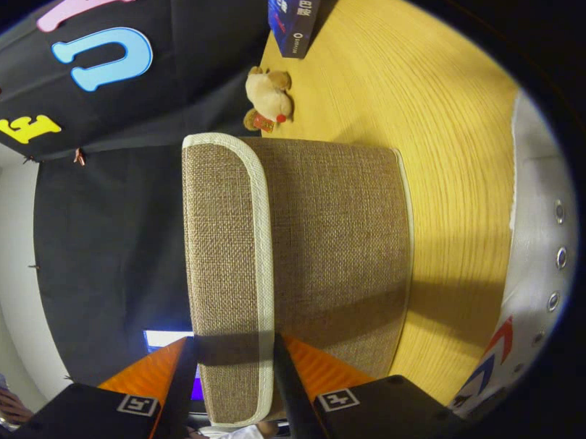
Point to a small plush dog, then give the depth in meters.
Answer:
(268, 97), 0.418 meters

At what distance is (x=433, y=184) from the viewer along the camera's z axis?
0.514 ft

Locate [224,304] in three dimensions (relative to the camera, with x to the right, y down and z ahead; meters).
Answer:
(-0.037, 0.056, 0.123)

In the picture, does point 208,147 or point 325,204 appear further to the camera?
point 325,204

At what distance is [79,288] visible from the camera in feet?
2.817

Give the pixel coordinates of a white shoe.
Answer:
(536, 283)

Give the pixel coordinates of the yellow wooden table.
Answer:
(446, 131)

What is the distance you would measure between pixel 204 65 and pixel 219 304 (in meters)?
0.857

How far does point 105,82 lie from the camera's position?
0.509 m

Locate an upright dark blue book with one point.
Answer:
[296, 8]

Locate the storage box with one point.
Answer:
(337, 253)

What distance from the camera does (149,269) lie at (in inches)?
38.16

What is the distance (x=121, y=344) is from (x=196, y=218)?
4.520ft

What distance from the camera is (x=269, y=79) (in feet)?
1.350

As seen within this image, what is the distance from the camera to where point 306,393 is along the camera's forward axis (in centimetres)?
7.2

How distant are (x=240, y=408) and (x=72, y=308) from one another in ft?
4.761

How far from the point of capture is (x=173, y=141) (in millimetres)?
1041

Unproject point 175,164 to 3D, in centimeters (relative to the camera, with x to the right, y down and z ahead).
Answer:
(-55.8, -32.7, 104.1)

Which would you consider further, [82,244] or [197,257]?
[82,244]

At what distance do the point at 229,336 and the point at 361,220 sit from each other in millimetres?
123

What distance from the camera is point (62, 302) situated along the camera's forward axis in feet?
2.649

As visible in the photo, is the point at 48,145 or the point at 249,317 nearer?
the point at 249,317
